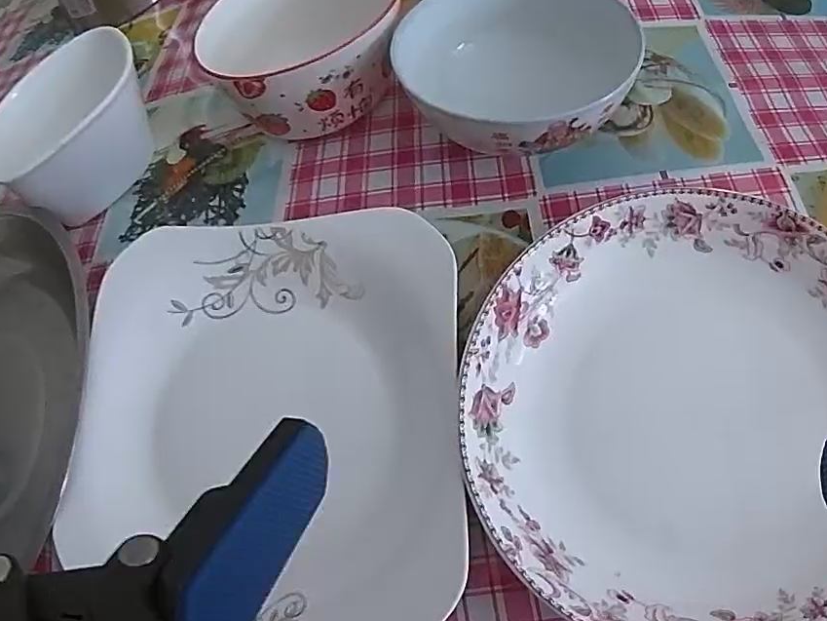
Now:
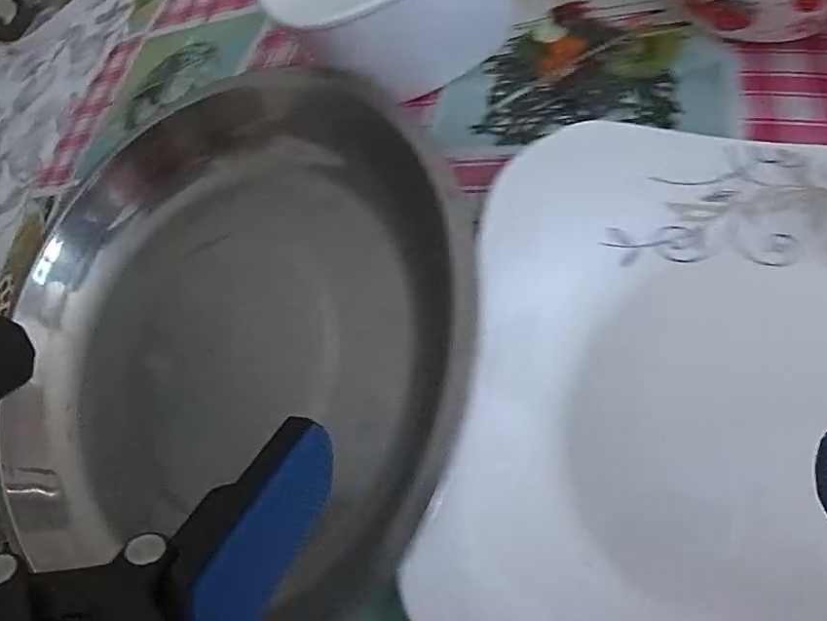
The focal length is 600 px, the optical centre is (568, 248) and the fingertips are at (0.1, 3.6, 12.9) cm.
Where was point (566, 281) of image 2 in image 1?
[148, 341]
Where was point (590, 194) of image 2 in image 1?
[158, 279]
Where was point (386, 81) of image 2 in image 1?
[67, 210]
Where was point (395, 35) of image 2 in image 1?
[63, 177]
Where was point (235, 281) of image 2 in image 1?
out of view
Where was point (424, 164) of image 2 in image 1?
[70, 273]
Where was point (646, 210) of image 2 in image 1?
[194, 284]
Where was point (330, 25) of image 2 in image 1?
[18, 179]
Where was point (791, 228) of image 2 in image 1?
[288, 284]
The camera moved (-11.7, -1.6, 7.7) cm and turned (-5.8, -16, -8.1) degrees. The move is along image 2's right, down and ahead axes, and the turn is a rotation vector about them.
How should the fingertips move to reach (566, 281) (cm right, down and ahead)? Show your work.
In image 1: (148, 341)
Lens distortion: too large to triangulate
Depth ≈ 17.8 cm
Right of the camera = (x - centre x) * depth / focal length = (566 - 568) * 17.8 / 600 = -0.1 cm
Down from the camera = (y - centre y) * depth / focal length = (281 - 248) * 17.8 / 600 = 1.0 cm
Offset = (right, down, depth) - fingertips = (-0.1, 1.0, 17.8) - (0.1, 3.6, 12.9) = (-0.2, -2.6, 4.9) cm
Between the fingers? no
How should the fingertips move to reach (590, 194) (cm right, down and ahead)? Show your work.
In image 1: (158, 279)
Lens distortion: too large to triangulate
Depth ≈ 18.0 cm
Right of the camera = (x - centre x) * depth / focal length = (590 - 568) * 18.0 / 600 = 0.7 cm
Down from the camera = (y - centre y) * depth / focal length = (194 - 248) * 18.0 / 600 = -1.6 cm
Offset = (right, down, depth) - fingertips = (0.7, -1.6, 18.0) - (0.1, 3.6, 12.9) = (0.6, -5.2, 5.1) cm
Between the fingers? no
